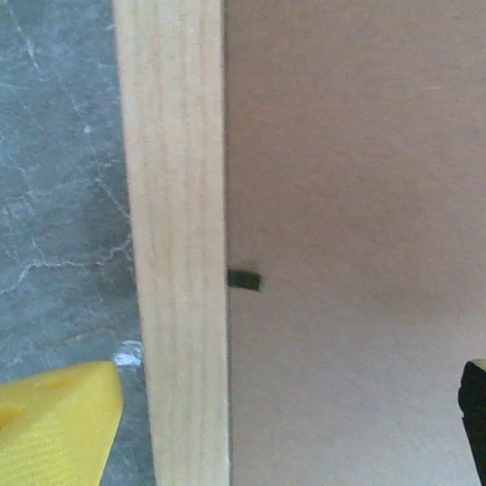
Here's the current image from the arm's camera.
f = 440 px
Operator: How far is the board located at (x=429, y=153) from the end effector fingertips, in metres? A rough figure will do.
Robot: 0.06
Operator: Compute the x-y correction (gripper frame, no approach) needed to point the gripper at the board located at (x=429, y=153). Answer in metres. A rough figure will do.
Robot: 0.03 to the right; 0.04 up
